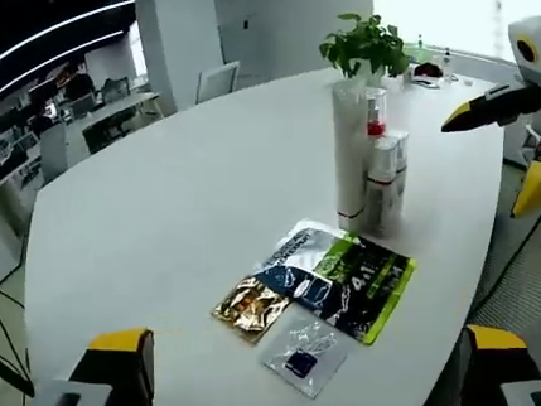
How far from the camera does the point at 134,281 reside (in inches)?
12.39

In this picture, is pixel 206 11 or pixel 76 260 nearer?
pixel 76 260

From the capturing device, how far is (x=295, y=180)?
0.450 m

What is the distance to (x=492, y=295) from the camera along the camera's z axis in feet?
0.686

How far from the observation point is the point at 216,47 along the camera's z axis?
8.948ft

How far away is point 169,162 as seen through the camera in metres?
0.629

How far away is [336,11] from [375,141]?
109.02 inches

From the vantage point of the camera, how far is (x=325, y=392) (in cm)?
17.6

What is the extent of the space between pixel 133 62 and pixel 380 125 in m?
5.462

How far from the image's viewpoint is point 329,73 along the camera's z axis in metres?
1.422

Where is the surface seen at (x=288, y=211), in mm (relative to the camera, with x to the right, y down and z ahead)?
(25, 12, 383)

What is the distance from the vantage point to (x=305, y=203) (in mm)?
392

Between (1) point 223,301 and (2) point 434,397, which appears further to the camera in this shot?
(1) point 223,301

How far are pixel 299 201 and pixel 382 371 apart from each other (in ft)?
0.883

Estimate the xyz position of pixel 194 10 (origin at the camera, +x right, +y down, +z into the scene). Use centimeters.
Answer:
(-89.7, -210.8, 230.0)

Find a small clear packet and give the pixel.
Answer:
(305, 354)

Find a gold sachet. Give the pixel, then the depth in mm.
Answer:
[252,305], 261 mm

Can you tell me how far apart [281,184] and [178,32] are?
277.9cm

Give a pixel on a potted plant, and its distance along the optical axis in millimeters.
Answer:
[366,43], 864 millimeters

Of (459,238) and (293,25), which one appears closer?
(459,238)
